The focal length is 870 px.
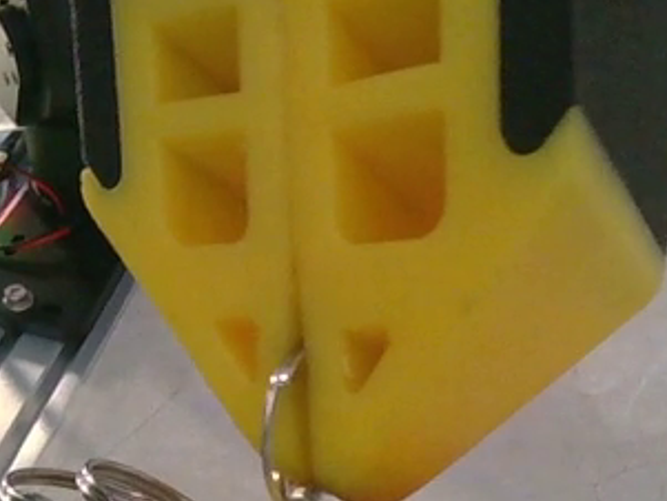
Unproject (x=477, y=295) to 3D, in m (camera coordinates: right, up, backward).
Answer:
(0.011, -0.004, -0.070)

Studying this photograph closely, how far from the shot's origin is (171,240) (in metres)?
0.085

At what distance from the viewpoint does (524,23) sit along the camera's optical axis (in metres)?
0.067

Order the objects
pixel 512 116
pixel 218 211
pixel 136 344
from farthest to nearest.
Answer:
pixel 136 344 > pixel 218 211 > pixel 512 116

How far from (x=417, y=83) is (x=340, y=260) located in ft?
0.053

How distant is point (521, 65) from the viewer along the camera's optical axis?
67 mm

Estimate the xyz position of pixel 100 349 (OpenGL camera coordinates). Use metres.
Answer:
(-0.108, -0.046, -0.398)

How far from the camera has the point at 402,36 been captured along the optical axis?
7.7 centimetres

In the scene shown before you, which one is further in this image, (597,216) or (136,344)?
(136,344)

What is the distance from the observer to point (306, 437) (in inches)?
3.12

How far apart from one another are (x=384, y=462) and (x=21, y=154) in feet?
1.478

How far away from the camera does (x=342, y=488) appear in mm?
79

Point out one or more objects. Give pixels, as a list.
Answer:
- keyring (273, 424)

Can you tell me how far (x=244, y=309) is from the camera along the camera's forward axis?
0.081 m

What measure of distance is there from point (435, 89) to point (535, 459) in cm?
32.7

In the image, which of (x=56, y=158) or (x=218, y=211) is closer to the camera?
(x=218, y=211)

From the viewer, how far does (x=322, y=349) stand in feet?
0.252
